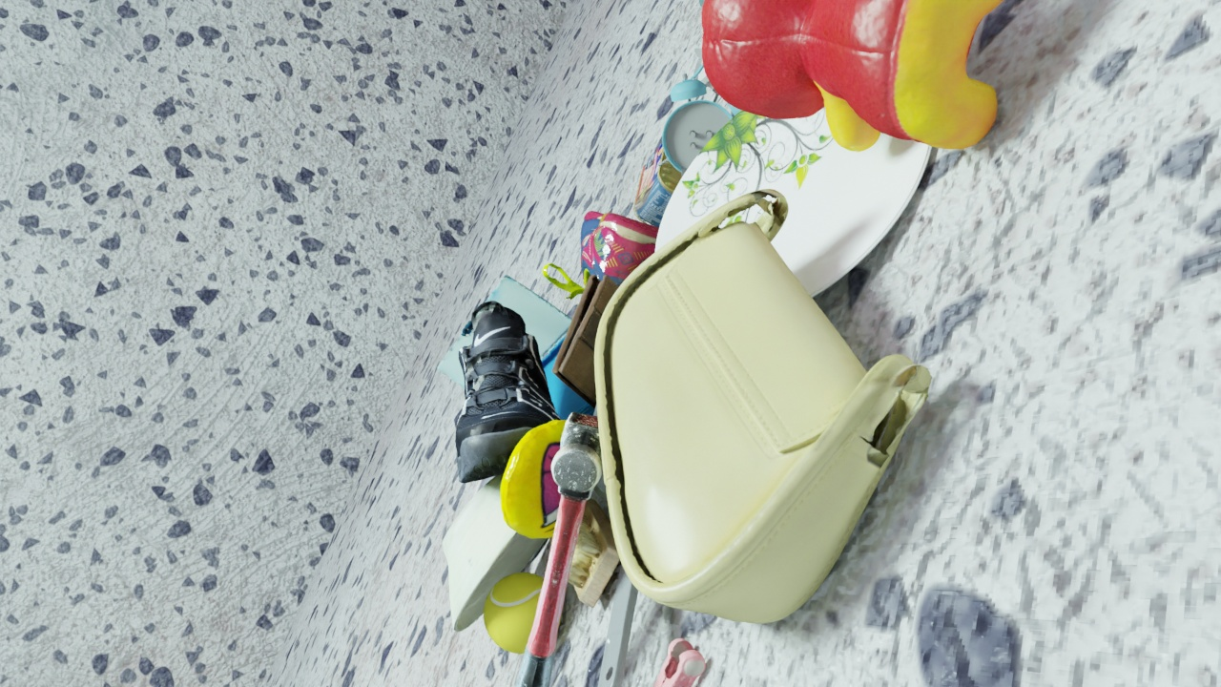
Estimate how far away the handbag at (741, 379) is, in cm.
50.6
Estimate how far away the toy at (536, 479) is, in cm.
66.3
